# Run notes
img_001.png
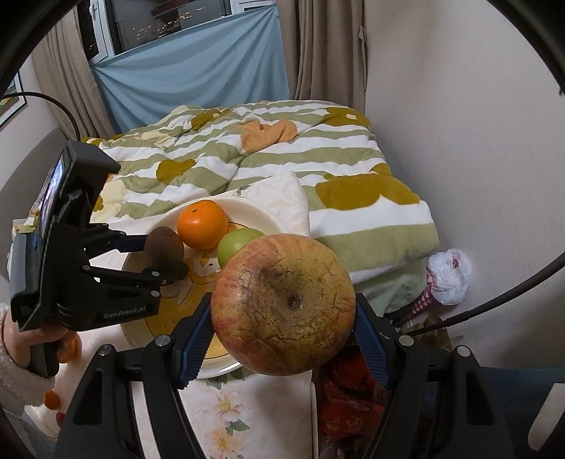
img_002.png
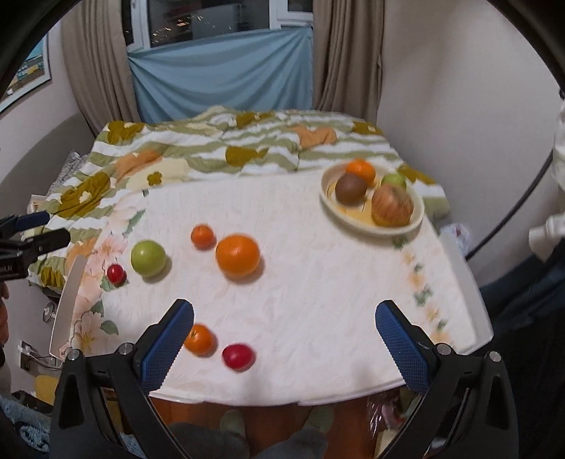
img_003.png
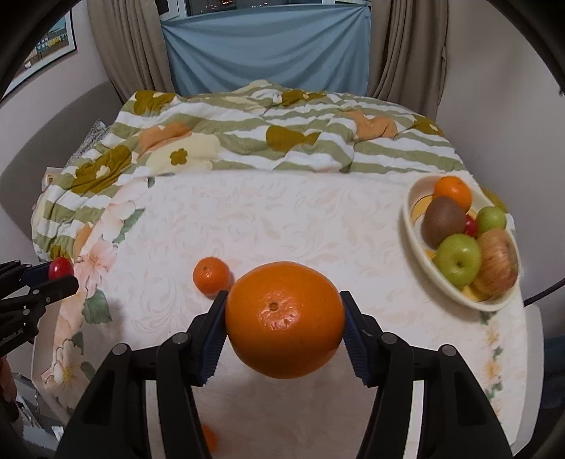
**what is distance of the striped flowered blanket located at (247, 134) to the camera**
Roughly 65.5 centimetres from the viewpoint.

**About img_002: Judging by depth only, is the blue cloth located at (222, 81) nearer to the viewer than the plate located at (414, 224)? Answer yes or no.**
No

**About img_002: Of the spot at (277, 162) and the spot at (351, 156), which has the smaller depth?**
The spot at (277, 162), I think.

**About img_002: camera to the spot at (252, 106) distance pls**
135.6 centimetres or so.

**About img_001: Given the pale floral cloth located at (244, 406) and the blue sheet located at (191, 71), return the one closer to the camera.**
Pretty sure it's the pale floral cloth.

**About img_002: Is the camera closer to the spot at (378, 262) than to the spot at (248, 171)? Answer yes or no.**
Yes

